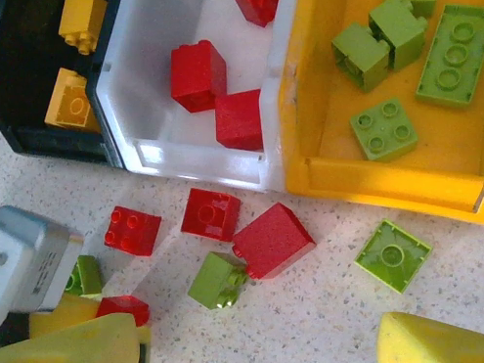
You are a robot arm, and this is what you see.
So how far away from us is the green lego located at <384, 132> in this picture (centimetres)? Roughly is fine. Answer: Roughly 23cm
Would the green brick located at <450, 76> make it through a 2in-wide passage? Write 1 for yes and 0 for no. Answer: 1
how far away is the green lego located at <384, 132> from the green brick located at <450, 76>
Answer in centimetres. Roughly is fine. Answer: Roughly 6cm
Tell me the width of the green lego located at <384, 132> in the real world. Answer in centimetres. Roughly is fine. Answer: Roughly 3cm
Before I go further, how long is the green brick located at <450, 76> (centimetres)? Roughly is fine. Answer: Roughly 7cm
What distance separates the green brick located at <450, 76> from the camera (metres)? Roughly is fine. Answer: Roughly 0.24m
